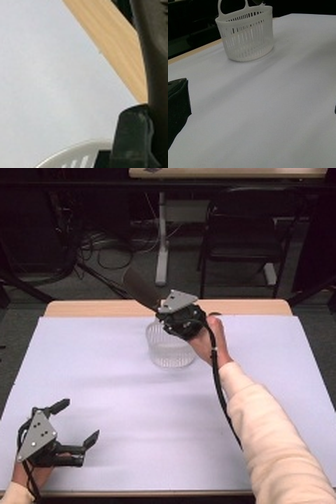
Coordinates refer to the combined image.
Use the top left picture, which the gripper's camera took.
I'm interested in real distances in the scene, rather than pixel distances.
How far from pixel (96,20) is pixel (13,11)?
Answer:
around 10.6 centimetres
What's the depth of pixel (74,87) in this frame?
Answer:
around 33.9 centimetres
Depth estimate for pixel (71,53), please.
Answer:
around 37.1 centimetres
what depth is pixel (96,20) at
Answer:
around 44.4 centimetres
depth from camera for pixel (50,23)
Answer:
around 39.5 centimetres
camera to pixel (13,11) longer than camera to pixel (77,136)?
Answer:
yes
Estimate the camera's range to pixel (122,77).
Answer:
around 37.3 centimetres
